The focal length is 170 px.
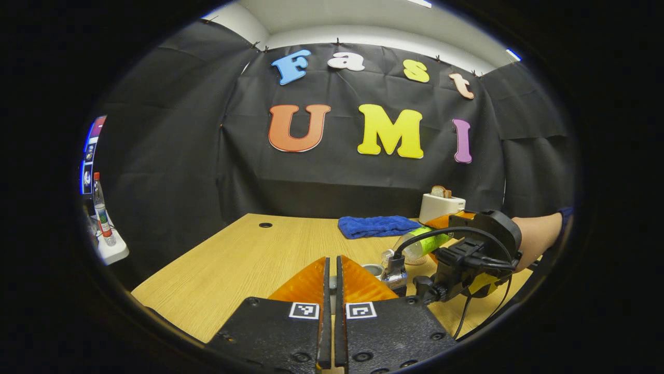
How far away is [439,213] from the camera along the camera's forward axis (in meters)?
0.55

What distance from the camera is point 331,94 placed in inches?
28.66

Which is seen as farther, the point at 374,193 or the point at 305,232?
the point at 374,193

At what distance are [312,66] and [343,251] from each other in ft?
3.57

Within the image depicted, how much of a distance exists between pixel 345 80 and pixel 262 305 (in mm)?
1007

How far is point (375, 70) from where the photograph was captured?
0.71 m

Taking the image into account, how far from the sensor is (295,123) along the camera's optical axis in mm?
731

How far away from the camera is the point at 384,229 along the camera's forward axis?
0.55m

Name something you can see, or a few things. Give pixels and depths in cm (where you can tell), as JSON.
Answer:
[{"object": "tilted bottle", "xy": [428, 241]}, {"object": "white toaster", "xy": [440, 205], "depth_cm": 54.8}, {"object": "teapot lid", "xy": [332, 283]}, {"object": "blue cloth", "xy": [376, 226], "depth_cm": 55.9}, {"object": "red-capped bottle", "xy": [101, 210]}]

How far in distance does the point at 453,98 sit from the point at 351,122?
757mm

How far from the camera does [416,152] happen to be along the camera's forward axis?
0.71 m

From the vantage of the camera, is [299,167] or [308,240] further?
[299,167]

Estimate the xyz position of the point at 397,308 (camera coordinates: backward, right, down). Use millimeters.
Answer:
(-58, 33, 66)

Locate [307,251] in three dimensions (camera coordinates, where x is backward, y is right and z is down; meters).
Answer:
(-0.416, -0.064, 0.183)

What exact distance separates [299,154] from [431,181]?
0.66 meters

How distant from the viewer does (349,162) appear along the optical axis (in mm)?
725

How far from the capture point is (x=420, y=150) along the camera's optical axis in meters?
0.71
